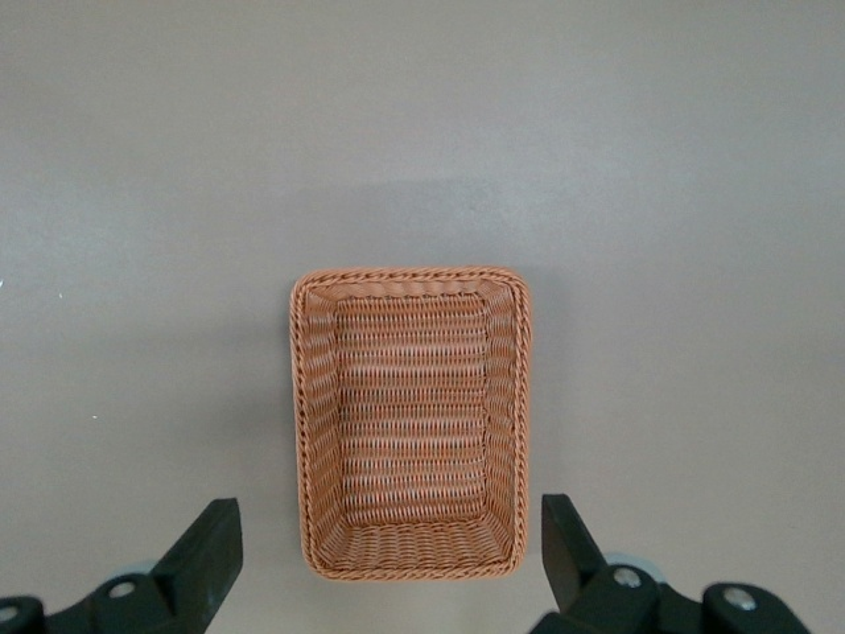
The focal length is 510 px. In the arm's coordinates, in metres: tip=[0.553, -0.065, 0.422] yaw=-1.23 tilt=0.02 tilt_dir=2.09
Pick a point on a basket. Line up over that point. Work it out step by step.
Basket: pixel (409, 355)
Going straight down, the gripper lands at: (420, 327)
Error right in the image ≈ -0.012 m
Error up in the image ≈ -0.032 m
Image right, in the arm's axes = (cos(yaw), sin(yaw)) = (cos(-1.23), sin(-1.23)) = (0.334, -0.942)
Image up, in the arm's axes = (-sin(yaw), cos(yaw)) = (0.942, 0.334)
Move = error right * image right + error up * image up = -0.012 * (0.334, -0.942) + (-0.032) * (0.942, 0.334) = (-0.034, 0.001) m
Goal = tip + move = (0.553, -0.065) + (-0.034, 0.001) = (0.519, -0.064) m
Length of the move = sqrt((-0.034)^2 + 0.001^2) = 0.034 m
Lined up before the move (within 0.02 m)? 0.034 >= 0.02, so no
